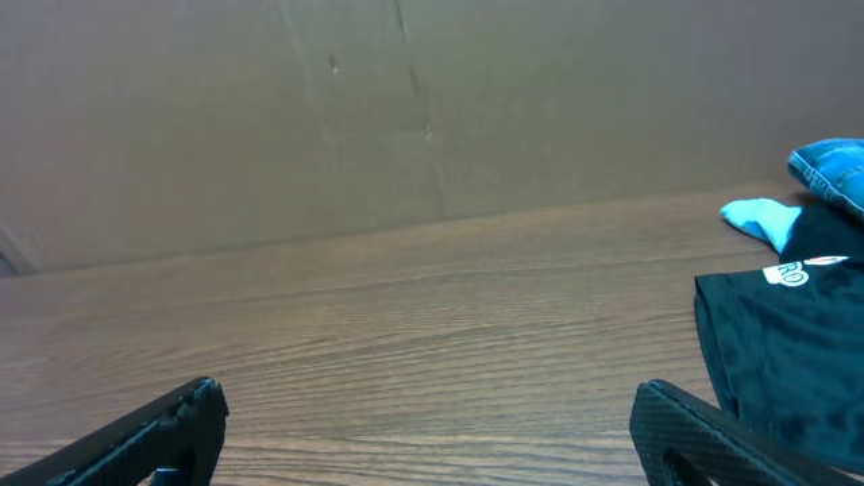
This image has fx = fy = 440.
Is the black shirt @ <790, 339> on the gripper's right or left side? right
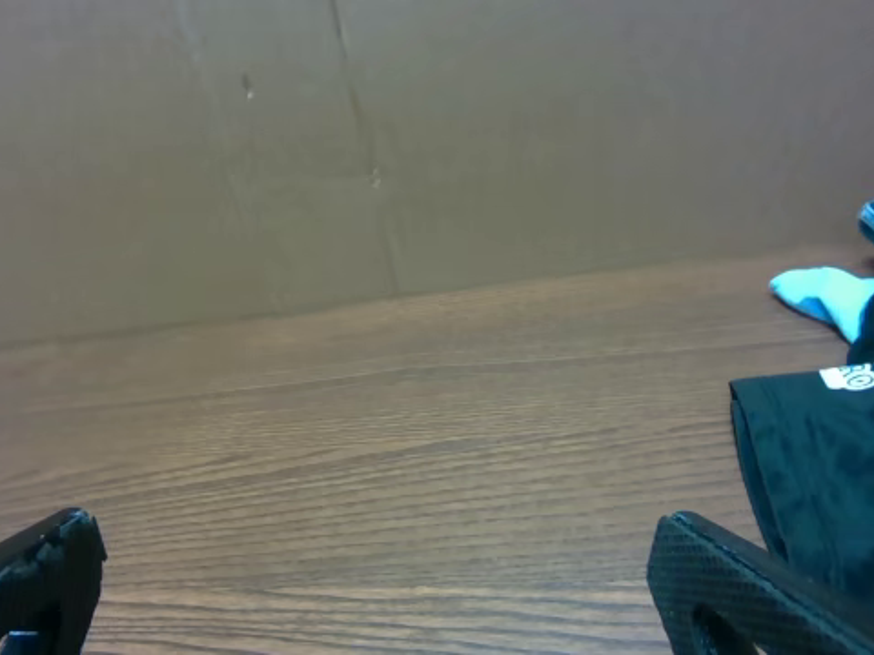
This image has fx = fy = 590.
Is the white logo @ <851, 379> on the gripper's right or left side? right
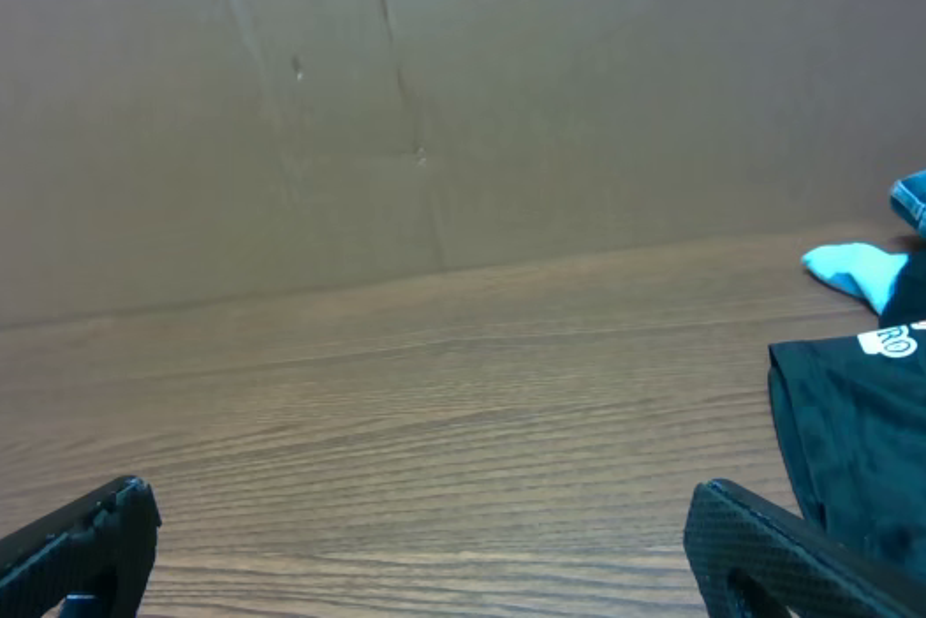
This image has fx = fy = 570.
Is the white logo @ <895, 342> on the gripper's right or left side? right
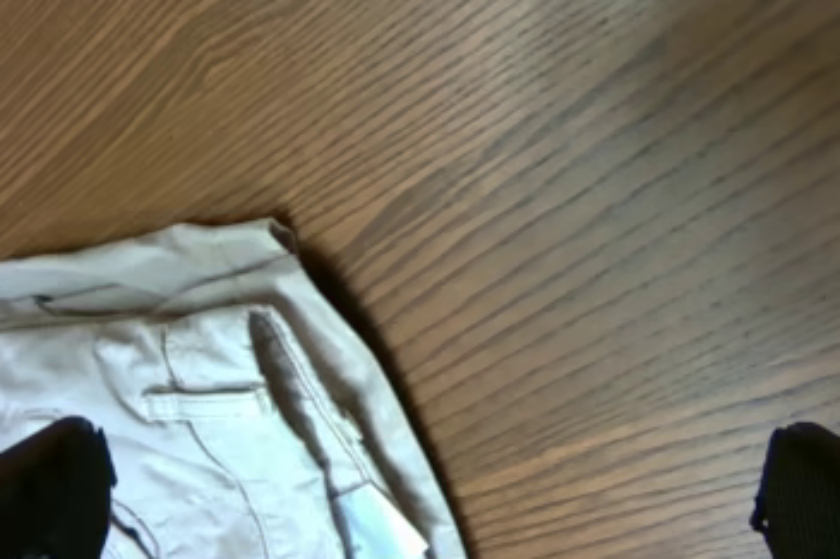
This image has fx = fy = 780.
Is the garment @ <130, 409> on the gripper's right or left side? left
